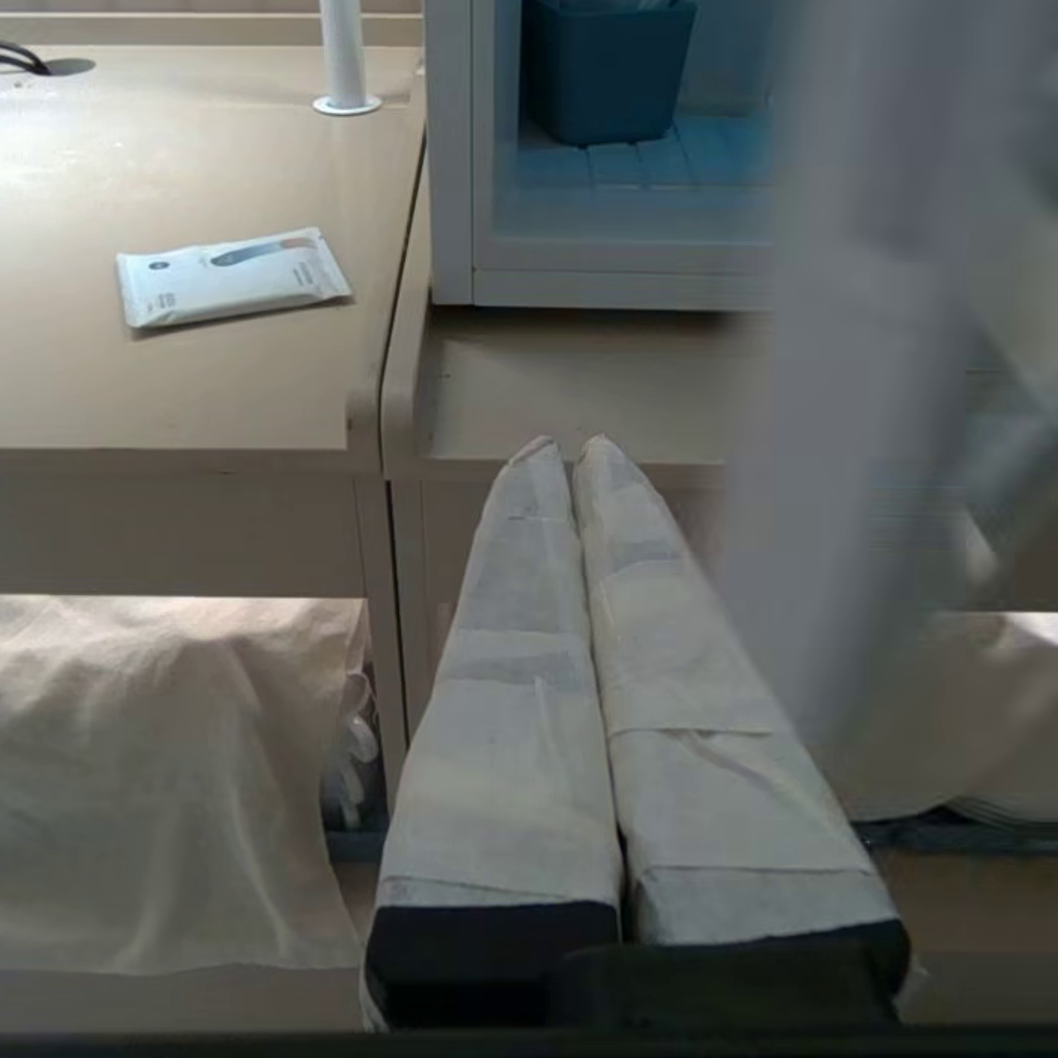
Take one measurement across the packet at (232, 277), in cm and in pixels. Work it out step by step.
Physical span ≈ 12.0 cm
Edge pixels: (123, 293), (335, 263)
Apparent span = √((335 - 123)² + (293 - 263)²) = 214 px
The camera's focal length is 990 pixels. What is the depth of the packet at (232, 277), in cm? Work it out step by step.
Depth = focal length · physical span / apparent span = 990 · 12.0 / 214 = 55.5 cm
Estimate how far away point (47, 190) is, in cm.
68.2
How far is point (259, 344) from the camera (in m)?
0.52
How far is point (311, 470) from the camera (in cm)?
45.6
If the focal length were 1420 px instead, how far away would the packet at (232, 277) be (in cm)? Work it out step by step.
Depth = focal length · physical span / apparent span = 1420 · 12.0 / 214 = 79.6 cm
